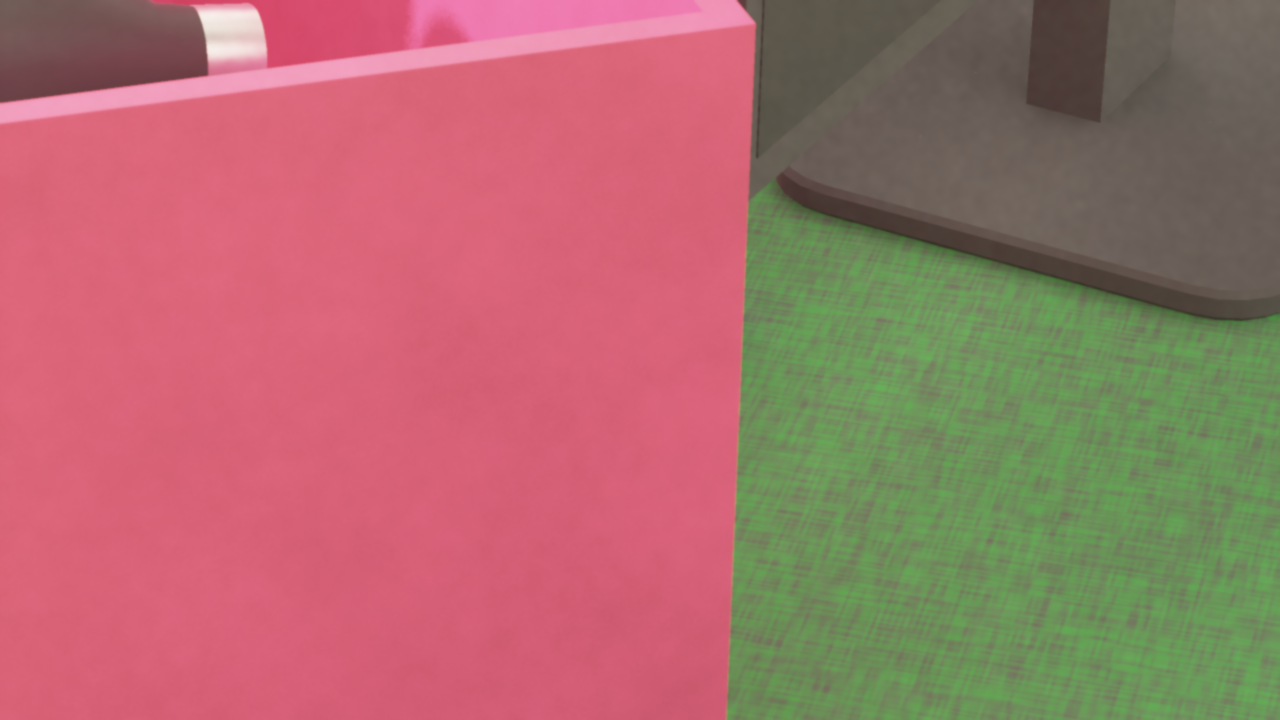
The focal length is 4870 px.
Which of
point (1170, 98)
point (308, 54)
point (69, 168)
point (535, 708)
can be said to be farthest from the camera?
point (1170, 98)

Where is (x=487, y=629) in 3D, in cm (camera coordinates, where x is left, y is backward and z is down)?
(3.5, -112.1, 6.2)

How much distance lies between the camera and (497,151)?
3.478 feet

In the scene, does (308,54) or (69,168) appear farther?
(308,54)

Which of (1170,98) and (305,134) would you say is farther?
(1170,98)

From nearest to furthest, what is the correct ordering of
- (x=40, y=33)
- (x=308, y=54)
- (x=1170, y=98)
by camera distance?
(x=40, y=33) → (x=308, y=54) → (x=1170, y=98)

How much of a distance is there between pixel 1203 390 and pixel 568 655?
0.303 m

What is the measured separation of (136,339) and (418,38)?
0.855ft

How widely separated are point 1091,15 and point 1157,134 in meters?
0.043

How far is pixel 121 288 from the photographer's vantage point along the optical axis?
1.045m

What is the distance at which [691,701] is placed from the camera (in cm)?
115.2

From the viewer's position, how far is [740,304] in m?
1.101

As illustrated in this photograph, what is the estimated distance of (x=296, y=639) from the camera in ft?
3.624

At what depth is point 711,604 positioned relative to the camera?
1140mm

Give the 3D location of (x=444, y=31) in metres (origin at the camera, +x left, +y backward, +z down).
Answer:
(0.051, -1.270, -0.086)

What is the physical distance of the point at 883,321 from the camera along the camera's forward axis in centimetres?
140.2

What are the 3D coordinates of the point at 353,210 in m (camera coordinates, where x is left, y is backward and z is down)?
(0.062, -1.055, -0.032)

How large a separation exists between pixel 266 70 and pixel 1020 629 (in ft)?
1.030

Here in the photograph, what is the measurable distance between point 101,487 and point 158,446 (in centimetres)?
1.5

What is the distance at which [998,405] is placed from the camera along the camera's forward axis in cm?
136.2

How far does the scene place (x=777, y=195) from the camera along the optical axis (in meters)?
1.468

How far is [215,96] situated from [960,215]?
44.8 cm
